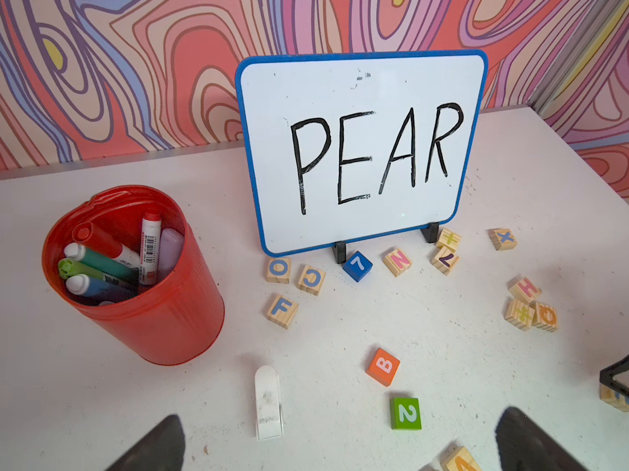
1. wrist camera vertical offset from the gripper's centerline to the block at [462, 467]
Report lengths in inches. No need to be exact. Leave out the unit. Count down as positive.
+9
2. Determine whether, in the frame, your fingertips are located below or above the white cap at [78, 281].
below
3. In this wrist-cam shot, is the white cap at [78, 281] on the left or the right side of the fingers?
left
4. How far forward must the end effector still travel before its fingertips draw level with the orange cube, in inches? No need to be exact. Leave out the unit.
8
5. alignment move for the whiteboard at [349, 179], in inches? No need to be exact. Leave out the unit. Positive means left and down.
-1, +0
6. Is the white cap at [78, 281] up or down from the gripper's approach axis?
down
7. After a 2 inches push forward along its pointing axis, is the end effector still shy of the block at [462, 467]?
yep
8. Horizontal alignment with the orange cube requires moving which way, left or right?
right
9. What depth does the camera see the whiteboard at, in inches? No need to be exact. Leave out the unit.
15
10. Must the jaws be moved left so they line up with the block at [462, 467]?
nope
